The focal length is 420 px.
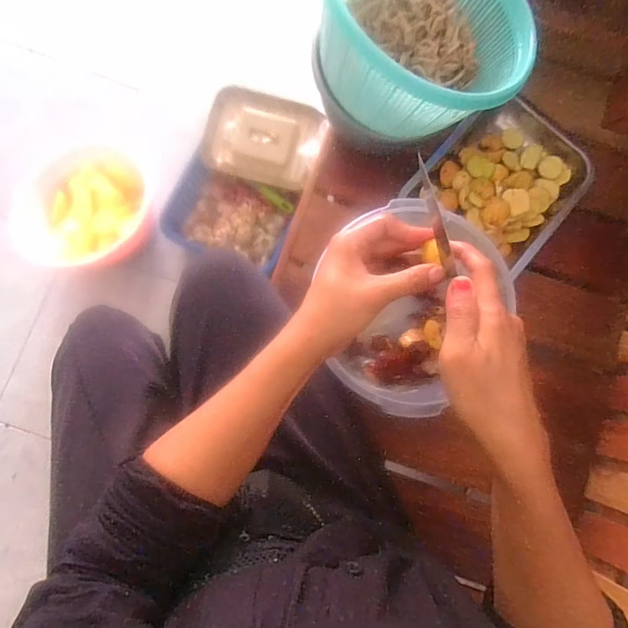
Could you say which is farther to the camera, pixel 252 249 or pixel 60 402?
pixel 252 249

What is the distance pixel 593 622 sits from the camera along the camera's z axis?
28.7 cm

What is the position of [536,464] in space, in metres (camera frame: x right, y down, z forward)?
(0.148, 0.100, 0.283)

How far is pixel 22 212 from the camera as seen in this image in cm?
92.3

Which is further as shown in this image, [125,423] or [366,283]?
[125,423]

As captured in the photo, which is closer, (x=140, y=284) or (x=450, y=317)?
(x=450, y=317)

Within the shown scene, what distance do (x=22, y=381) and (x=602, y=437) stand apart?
100.7 centimetres

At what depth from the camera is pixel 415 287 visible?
0.328 metres

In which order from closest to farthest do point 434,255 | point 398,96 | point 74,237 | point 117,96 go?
point 434,255, point 398,96, point 74,237, point 117,96

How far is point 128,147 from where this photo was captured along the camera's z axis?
1038 millimetres

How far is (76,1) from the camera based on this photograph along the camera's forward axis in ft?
3.274

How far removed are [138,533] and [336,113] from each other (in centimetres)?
45.6

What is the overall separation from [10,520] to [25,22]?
1081 mm

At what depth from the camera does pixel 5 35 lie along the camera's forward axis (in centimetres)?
95.9

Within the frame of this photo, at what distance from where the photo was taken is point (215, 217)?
2.991 ft

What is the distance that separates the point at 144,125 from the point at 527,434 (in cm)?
108.7

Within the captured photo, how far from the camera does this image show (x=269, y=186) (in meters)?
0.911

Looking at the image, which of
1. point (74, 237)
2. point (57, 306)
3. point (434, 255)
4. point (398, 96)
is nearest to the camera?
point (434, 255)

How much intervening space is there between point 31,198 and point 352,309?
91.2 centimetres

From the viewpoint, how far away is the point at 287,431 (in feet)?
1.364

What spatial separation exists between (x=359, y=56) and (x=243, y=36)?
87.6 cm

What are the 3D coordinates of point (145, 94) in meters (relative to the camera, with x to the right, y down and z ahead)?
(-0.407, -0.529, 1.025)

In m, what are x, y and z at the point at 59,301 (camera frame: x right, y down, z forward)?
(-0.543, -0.026, 0.906)
